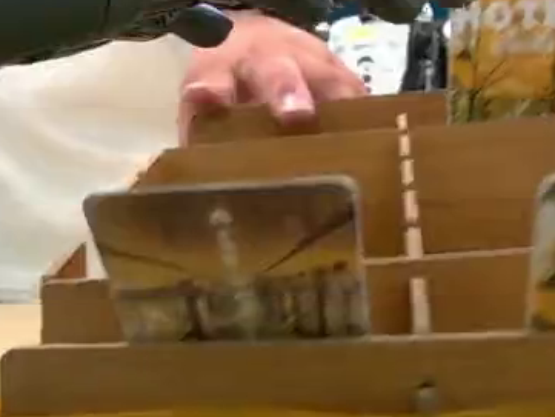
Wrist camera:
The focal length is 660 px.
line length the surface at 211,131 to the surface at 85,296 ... 110 mm
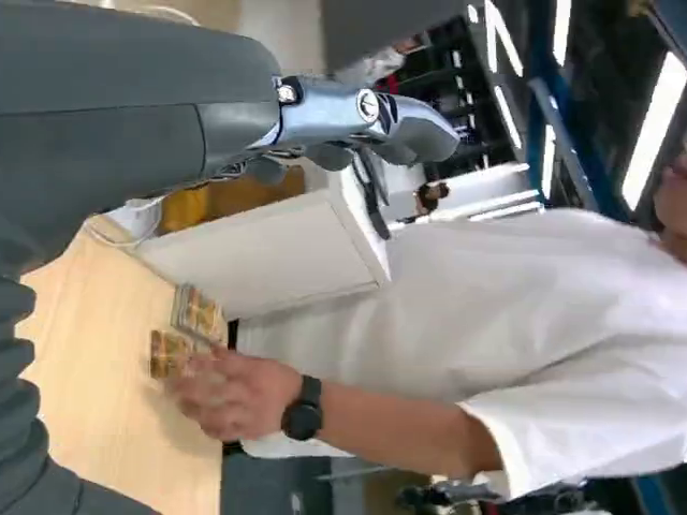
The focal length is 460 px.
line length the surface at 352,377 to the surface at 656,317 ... 346 mm
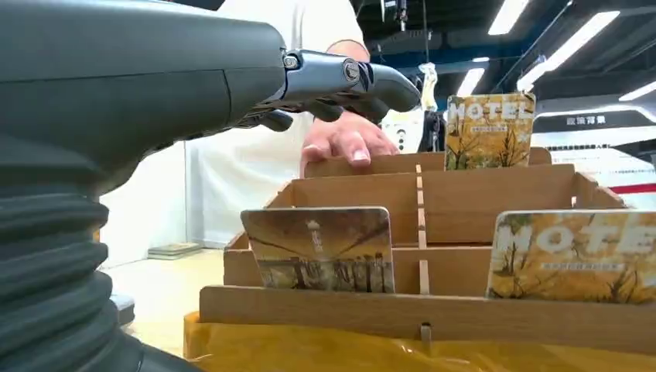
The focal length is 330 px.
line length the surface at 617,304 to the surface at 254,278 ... 139 mm
